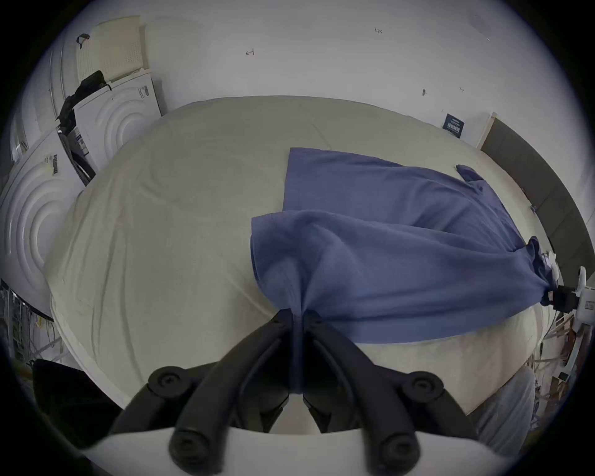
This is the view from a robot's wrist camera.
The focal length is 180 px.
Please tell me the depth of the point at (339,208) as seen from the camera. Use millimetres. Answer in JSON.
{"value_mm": 220}
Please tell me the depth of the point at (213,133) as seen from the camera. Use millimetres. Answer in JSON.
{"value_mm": 370}
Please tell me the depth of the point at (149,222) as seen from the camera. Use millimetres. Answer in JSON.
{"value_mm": 201}
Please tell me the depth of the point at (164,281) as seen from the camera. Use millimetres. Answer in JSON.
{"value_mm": 156}
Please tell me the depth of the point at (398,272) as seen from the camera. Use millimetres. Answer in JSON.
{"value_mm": 162}
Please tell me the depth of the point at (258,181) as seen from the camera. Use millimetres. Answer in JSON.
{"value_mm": 247}
